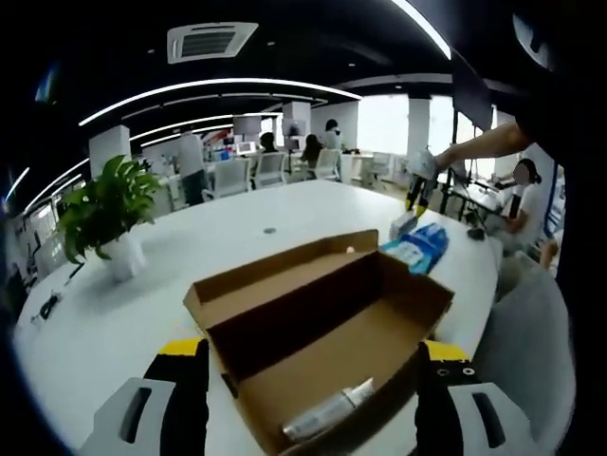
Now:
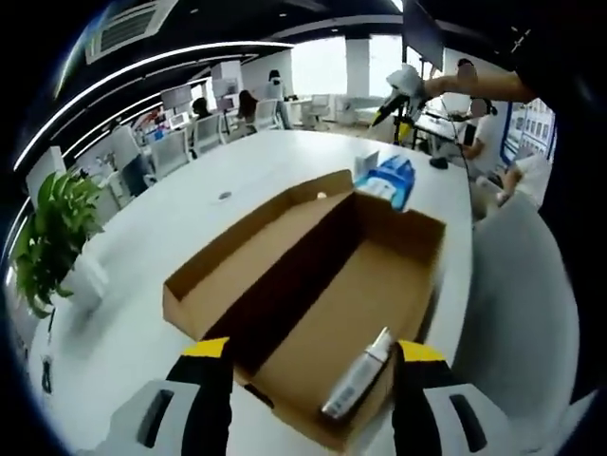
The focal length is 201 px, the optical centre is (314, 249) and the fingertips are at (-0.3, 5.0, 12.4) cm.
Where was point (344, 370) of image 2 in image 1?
[319, 402]
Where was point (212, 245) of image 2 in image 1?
[244, 268]
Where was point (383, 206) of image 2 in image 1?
[401, 268]
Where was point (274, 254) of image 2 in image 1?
[292, 286]
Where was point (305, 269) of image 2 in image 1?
[316, 307]
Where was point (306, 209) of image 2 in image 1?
[334, 258]
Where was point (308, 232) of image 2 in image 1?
[324, 276]
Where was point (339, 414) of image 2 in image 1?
[295, 437]
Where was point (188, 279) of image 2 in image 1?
[213, 289]
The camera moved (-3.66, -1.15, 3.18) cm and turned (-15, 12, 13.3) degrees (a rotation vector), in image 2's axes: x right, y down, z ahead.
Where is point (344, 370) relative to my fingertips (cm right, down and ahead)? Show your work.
In image 1: (319, 402)
Lens distortion: too large to triangulate
Depth ≈ 20.1 cm
Right of the camera ≈ 3.6 cm
Down from the camera ≈ 14.1 cm
From the fingertips = (right, down, depth) - fingertips = (3.6, 14.1, 20.1) - (-0.3, 5.0, 12.4) = (3.9, 9.1, 7.7) cm
If I closed now, would that point be between the fingertips? no
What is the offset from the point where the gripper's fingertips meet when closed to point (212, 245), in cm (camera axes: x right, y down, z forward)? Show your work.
In image 1: (244, 268)
Lens distortion: too large to triangulate
Depth ≈ 30.0 cm
Right of the camera ≈ -16.6 cm
Down from the camera ≈ -0.6 cm
From the fingertips = (right, down, depth) - fingertips = (-16.6, -0.6, 30.0) - (-0.3, 5.0, 12.4) = (-16.3, -5.6, 17.6) cm
If I closed now, would that point be between the fingertips? no
